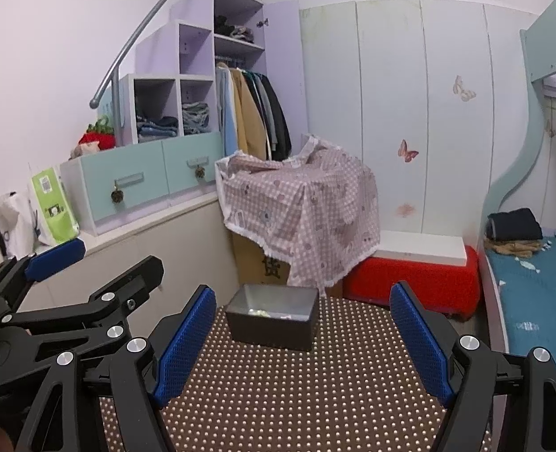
Depth comparison between the brown dotted tabletop near (x=296, y=413) and the point at (x=484, y=176): which is farther? Return JSON. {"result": "point at (x=484, y=176)"}
The dark grey box near (x=273, y=315) and the brown dotted tabletop near (x=296, y=413): distance (cm)? Roughly is fine. Return JSON. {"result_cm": 16}
Which would the camera see as farther away: the dark grey box near (x=273, y=315) or the point at (x=420, y=29)? Return JSON. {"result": "point at (x=420, y=29)"}
